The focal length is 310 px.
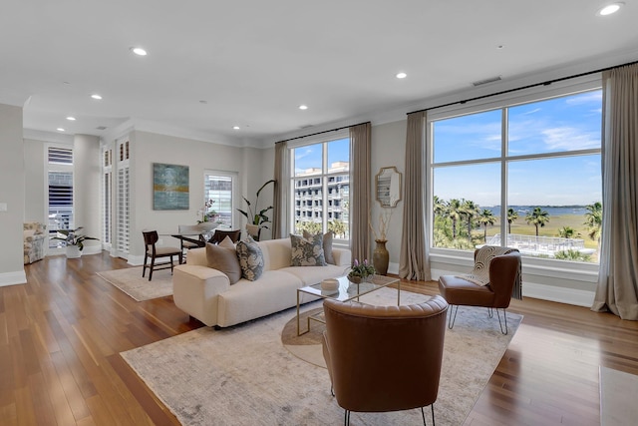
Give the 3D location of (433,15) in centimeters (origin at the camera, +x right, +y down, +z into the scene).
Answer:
(108, -187, 294)

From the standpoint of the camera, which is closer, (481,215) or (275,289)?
(275,289)

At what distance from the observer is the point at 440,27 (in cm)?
315

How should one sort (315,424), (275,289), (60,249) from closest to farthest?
(315,424)
(275,289)
(60,249)

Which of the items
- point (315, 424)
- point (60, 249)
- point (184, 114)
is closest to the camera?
point (315, 424)

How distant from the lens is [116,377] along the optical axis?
2363 mm

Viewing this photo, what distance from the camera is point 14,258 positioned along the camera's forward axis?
5.03 m

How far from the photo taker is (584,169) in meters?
4.20

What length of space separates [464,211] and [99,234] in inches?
356

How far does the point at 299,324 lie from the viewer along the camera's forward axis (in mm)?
3225

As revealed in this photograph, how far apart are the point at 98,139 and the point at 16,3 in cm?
658

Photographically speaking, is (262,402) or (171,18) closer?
(262,402)

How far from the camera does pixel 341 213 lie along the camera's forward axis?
7004mm

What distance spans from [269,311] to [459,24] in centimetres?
360

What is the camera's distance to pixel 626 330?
3.29 metres

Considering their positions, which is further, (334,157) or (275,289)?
(334,157)

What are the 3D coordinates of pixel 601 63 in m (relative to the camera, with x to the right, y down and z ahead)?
(3.51, -1.86, 3.86)

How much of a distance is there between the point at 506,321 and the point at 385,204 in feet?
9.76

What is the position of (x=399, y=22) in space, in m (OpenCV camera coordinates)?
(0.79, -1.87, 3.05)

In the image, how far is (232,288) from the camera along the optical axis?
334cm

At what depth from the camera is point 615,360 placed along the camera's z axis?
267cm

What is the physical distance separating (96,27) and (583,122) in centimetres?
593

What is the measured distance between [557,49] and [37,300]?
7.25 meters
